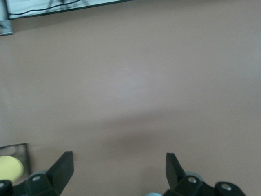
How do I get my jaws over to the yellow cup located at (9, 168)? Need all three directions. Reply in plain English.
Shift 0.300 meters left, 0.146 meters down and 0.225 meters forward.
